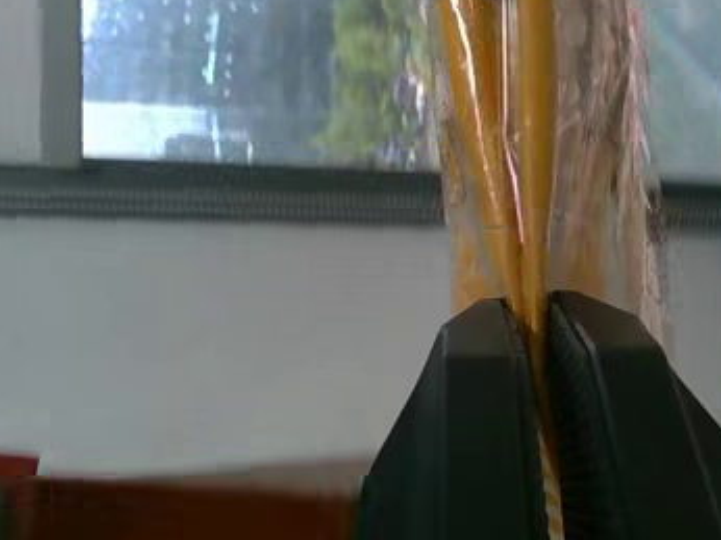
Query: How far is the point at 617,516 from me, looking through this camera in cm? Round it. Leave out the unit.
Result: 6
Query: Report the depth value at the point at 315,240. Give it in cm. Round it. Leave out the unit.
Result: 88
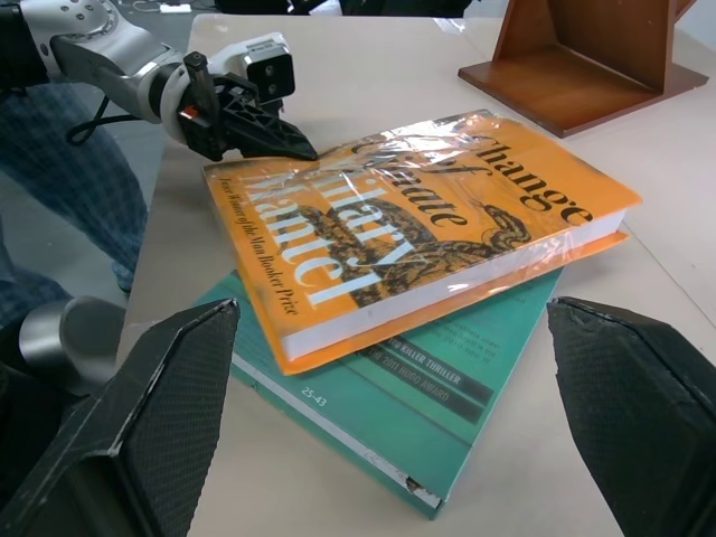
Query: How far is the point at 641,104 from me, looking through this camera in cm? Round it. Leave out the unit.
Result: 52
Query: Report the depth value at the point at 608,430. Give it in cm. Round it. Leave out the unit.
Result: 8
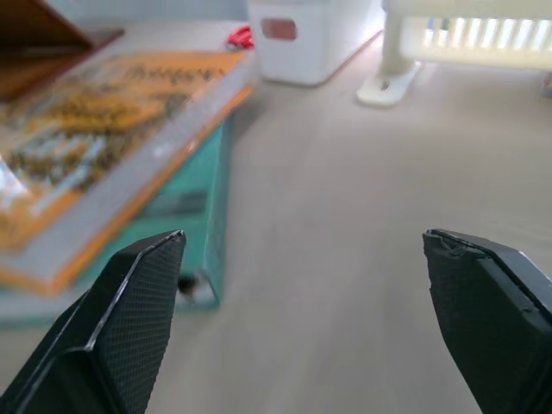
Query: How far is the point at 151,75 from me, looking through this camera in cm? Round it. Leave out the unit.
Result: 28
Query: Report the depth value at the point at 531,319. Give it in cm. Round it. Leave out the unit.
Result: 6
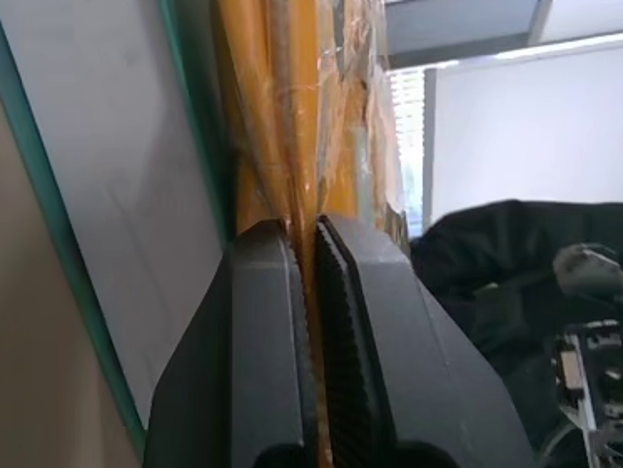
Query: How far is the point at 388,391 from me, looking through this camera in cm? Round it. Leave out the unit.
Result: 7
Query: Report the depth value at the point at 72,5. Give it in cm. Round it. Leave out the unit.
Result: 10
